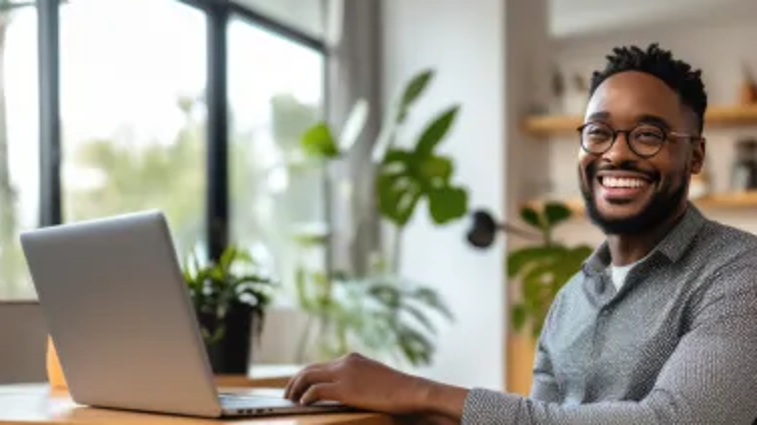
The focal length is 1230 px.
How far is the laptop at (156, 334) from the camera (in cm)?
140.2
